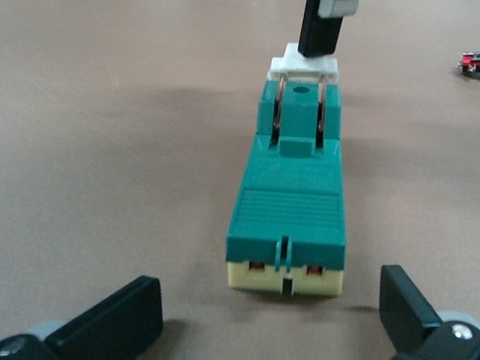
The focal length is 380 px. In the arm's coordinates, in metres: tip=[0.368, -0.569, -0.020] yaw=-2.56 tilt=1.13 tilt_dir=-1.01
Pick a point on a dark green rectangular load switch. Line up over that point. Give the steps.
Dark green rectangular load switch: pixel (290, 196)
Going straight down, the gripper lands at: (271, 284)
Error right in the picture: about 0.007 m
Error up in the picture: about 0.009 m
Picture right, in the arm's axes = (cos(yaw), sin(yaw)) = (cos(-2.56), sin(-2.56)) = (-0.836, -0.549)
Picture up, in the arm's axes = (-sin(yaw), cos(yaw)) = (0.549, -0.836)
Move = error right * picture right + error up * picture up = 0.007 * (-0.836, -0.549) + 0.009 * (0.549, -0.836) = (-0.001, -0.011) m
Goal = tip + move = (0.368, -0.569) + (-0.001, -0.011) = (0.367, -0.580) m
Length of the move = sqrt((-0.001)^2 + (-0.011)^2) = 0.011 m
Lined up already (within 0.02 m)? 0.011 < 0.02, so yes
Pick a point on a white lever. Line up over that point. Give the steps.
White lever: pixel (304, 65)
Going straight down, the gripper lands at: (271, 284)
Error right in the picture: about 0.014 m
Error up in the picture: about 0.101 m
Picture right, in the arm's axes = (cos(yaw), sin(yaw)) = (cos(-2.56), sin(-2.56)) = (-0.836, -0.549)
Picture up, in the arm's axes = (-sin(yaw), cos(yaw)) = (0.549, -0.836)
Move = error right * picture right + error up * picture up = 0.014 * (-0.836, -0.549) + 0.101 * (0.549, -0.836) = (0.044, -0.092) m
Goal = tip + move = (0.368, -0.569) + (0.044, -0.092) = (0.412, -0.661) m
Length of the move = sqrt(0.044^2 + (-0.092)^2) = 0.102 m
Lined up already (within 0.02 m)? 0.102 >= 0.02, so no
